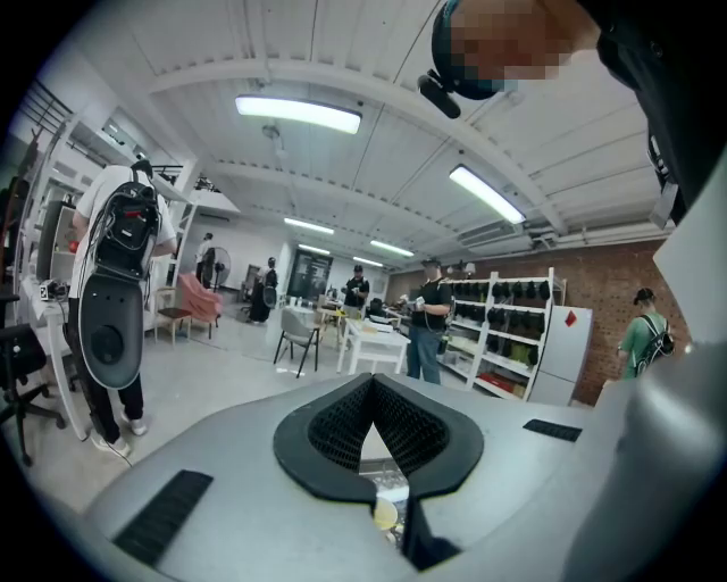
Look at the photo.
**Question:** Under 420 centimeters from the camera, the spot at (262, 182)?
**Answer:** yep

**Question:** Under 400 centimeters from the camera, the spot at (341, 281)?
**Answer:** nope

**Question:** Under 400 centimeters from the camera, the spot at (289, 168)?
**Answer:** yep

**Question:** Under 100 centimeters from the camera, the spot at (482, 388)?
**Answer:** nope

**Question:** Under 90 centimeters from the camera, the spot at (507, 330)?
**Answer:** nope

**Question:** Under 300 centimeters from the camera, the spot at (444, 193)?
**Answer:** yep

